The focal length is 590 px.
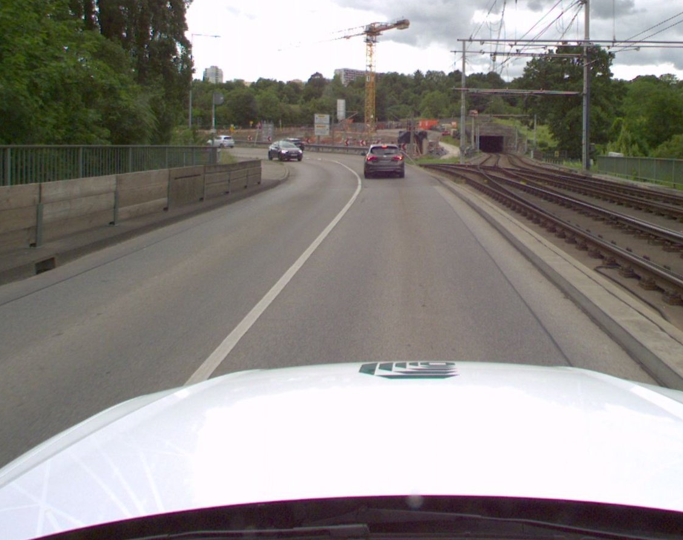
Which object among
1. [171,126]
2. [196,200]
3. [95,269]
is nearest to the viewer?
[95,269]

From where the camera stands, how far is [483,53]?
3283 centimetres

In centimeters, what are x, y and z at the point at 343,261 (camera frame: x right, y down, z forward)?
(5, -13, 774)

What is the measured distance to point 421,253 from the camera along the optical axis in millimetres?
8079

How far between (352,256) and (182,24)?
74.2ft

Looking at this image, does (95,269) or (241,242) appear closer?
(95,269)

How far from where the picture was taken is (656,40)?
17214mm

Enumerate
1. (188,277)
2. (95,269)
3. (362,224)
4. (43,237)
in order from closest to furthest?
1. (188,277)
2. (95,269)
3. (43,237)
4. (362,224)

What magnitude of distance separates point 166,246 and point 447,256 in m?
4.20

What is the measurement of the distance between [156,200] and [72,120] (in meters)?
6.25

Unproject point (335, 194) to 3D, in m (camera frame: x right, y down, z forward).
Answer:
(-0.13, -2.26, 17.82)

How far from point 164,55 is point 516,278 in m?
22.9

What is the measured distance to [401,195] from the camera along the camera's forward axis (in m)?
17.2

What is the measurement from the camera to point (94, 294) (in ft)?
21.4

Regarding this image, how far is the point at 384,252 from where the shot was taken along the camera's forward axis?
27.6 ft

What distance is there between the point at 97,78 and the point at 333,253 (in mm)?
9202

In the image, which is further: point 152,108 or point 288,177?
point 288,177

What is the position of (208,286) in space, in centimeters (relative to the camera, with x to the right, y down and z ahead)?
(-142, 13, 675)

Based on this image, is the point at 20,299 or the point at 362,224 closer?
the point at 20,299

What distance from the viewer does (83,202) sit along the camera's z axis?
29.9 feet

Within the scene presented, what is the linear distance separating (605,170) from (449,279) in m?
26.8

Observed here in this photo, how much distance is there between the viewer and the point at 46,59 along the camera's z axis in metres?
12.7

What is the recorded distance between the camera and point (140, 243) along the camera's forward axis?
371 inches
